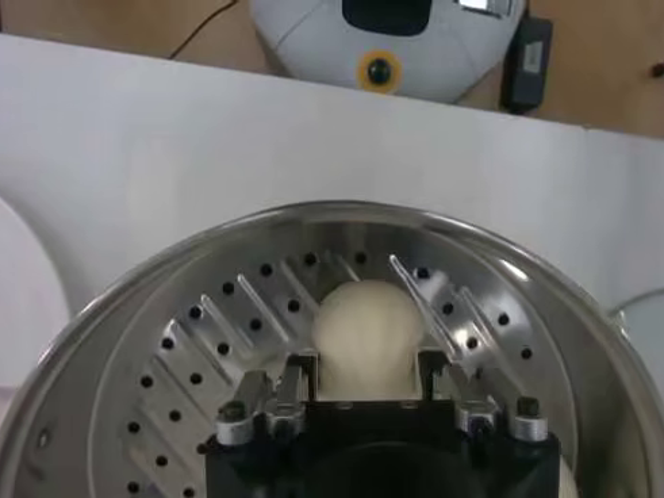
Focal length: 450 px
(1) What distance is there between the spot at <565, 376> and the spot at <354, 269>?
Options: 7.8 in | 5.4 in
Solution: 5.4 in
(2) Estimate depth: the spot at <565, 376>.
Options: 6.2 in | 9.8 in | 15.3 in | 24.1 in
Solution: 9.8 in
(3) The spot at <50, 23> — depth?
Options: 363.1 in | 41.3 in | 176.0 in | 85.3 in
Solution: 41.3 in
(4) How much distance separates the camera from the spot at <586, 102>?
Options: 9.6 in | 44.4 in | 20.6 in
Solution: 44.4 in
